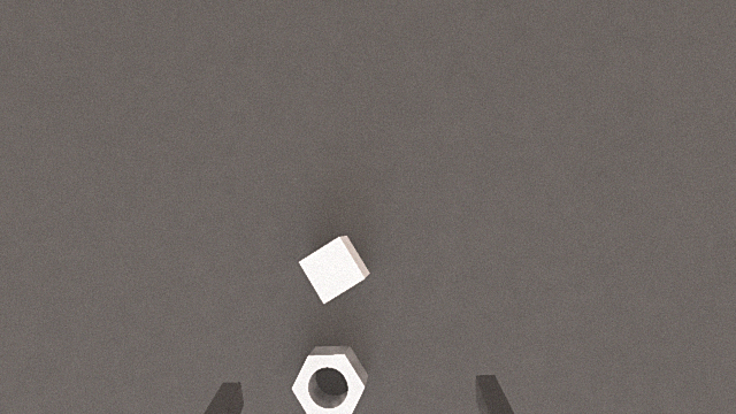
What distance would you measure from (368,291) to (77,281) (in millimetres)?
203

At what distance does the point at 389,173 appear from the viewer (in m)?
0.28

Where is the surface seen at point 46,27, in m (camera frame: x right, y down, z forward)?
(-0.230, -0.129, 0.314)

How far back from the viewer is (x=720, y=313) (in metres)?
0.26

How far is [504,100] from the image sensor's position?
0.911 feet

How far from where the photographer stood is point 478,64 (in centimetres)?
28.0

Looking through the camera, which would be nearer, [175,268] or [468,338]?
[468,338]

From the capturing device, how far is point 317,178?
288mm

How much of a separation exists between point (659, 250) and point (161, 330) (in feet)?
1.06

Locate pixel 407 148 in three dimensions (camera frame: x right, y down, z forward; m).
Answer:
(0.026, -0.038, 0.283)

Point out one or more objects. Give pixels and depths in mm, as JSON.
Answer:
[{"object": "nut", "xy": [316, 395], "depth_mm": 272}, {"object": "cube", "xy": [335, 268], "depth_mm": 256}]

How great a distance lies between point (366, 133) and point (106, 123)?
183 millimetres

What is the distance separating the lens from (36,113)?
312 mm

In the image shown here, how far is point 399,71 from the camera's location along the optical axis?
286 millimetres

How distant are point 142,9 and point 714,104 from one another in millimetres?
378

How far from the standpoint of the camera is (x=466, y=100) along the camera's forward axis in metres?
0.28

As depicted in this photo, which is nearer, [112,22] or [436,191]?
[436,191]

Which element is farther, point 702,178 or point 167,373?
point 167,373
